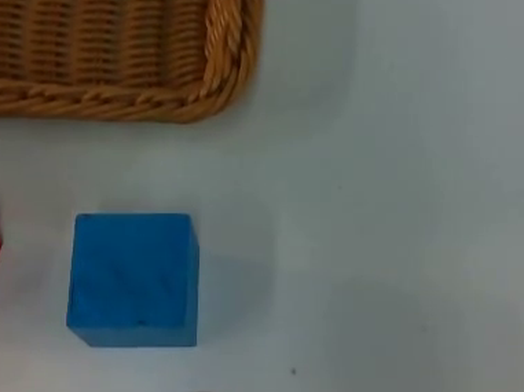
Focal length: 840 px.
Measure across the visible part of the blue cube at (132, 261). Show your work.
True span ≈ 6.2 cm
Edges: (132, 213), (132, 347)
Span in the image = 347 - 213 = 134 px
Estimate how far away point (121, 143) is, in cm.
42.4
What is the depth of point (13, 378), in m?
0.385
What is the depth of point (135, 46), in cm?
42.7
